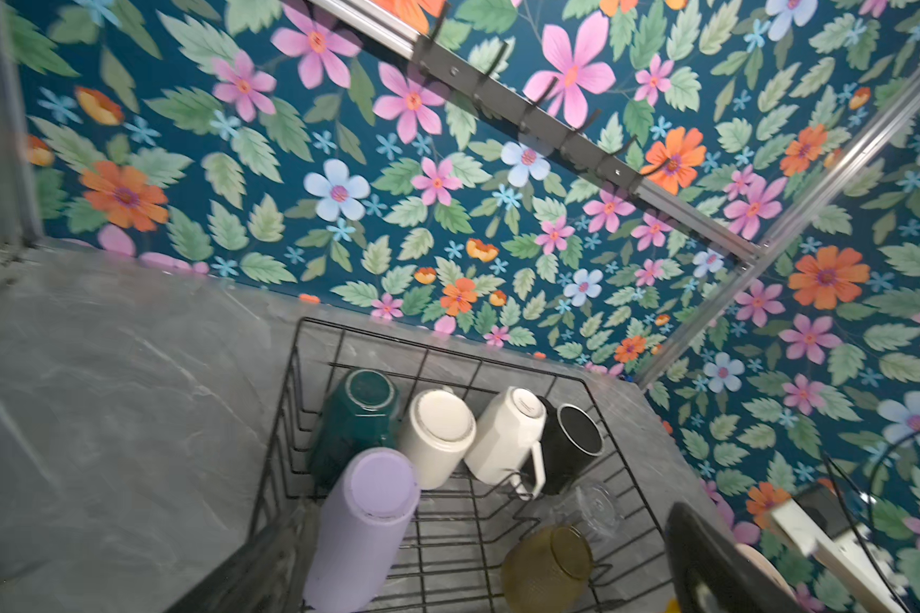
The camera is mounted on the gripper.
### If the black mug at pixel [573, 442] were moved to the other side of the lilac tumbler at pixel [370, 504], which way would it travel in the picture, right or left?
left

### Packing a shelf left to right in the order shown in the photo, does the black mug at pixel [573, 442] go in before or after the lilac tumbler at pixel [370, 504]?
after

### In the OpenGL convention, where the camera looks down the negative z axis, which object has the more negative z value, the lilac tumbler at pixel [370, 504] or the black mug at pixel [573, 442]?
the black mug

